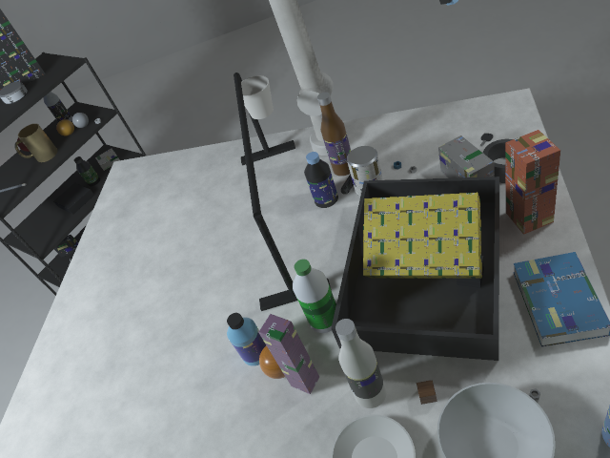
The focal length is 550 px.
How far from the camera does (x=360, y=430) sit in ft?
3.172

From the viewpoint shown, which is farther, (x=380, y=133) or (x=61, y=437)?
(x=380, y=133)

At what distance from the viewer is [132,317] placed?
129.8cm

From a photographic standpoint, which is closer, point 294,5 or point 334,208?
point 294,5

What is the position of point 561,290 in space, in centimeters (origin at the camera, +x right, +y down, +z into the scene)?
(47.7, 11.4, 102.4)

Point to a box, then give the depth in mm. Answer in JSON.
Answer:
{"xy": [464, 160], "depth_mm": 1245}

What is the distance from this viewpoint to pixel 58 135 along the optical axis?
2.091 meters

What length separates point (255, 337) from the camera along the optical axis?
1074 mm

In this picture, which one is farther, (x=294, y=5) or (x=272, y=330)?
(x=294, y=5)

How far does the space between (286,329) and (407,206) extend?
356 millimetres

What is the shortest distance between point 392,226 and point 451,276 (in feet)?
0.484

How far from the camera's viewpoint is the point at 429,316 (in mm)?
1092

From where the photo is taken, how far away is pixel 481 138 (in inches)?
54.60

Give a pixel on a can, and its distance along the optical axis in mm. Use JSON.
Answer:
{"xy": [363, 166], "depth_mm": 1279}

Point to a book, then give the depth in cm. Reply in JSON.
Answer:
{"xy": [560, 300], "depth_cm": 101.2}

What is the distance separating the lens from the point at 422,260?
105.6cm

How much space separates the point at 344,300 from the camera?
1.102 meters

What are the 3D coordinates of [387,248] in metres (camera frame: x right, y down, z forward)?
(0.162, 0.038, 1.085)

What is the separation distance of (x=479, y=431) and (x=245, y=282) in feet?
1.965

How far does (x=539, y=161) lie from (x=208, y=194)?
0.867 meters
